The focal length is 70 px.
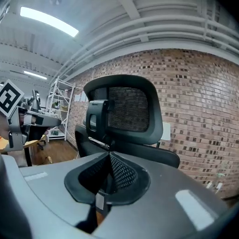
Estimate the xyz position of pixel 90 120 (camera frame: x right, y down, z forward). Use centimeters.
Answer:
(-8.3, 0.4, 19.0)

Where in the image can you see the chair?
[124, 115]

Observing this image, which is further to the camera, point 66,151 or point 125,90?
point 66,151

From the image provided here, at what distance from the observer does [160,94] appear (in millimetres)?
839

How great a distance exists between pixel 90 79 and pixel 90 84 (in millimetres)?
1706

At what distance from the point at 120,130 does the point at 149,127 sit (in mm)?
79

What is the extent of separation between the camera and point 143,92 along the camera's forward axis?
179mm

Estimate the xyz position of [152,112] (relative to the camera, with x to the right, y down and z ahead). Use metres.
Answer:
(0.091, -0.018, 0.186)

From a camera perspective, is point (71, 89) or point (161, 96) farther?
point (71, 89)

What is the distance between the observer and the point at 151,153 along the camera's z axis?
166mm

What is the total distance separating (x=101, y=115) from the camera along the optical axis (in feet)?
0.56

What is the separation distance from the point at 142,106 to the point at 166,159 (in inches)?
5.93

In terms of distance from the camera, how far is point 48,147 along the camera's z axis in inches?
45.31

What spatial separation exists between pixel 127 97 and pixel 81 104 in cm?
174.7

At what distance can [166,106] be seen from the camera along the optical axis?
80.9 cm

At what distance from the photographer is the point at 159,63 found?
0.83m

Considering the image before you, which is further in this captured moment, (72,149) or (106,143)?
(72,149)

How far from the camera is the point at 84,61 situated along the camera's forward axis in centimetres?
165.3
